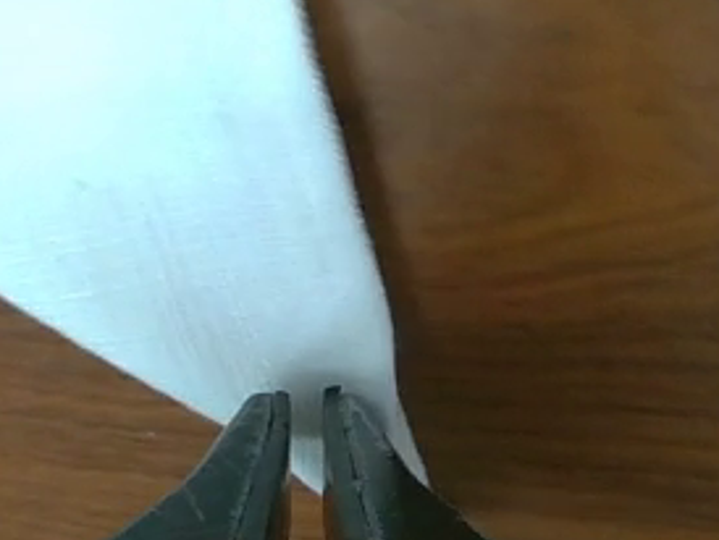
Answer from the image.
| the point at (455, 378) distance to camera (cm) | 15 |
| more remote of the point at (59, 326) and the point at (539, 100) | point at (59, 326) |
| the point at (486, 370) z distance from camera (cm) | 14 |
